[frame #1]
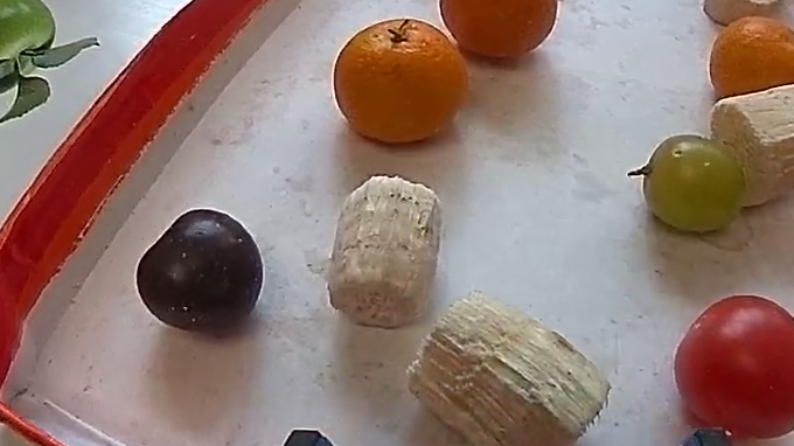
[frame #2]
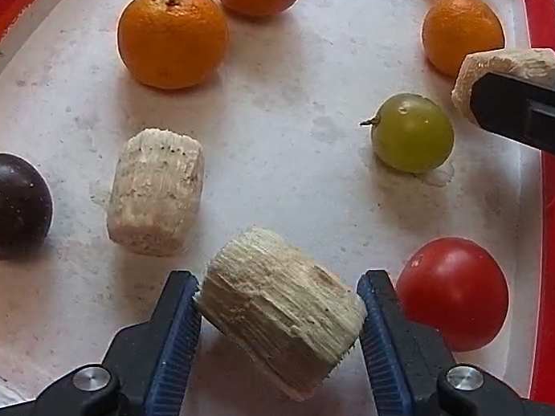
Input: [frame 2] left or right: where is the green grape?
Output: right
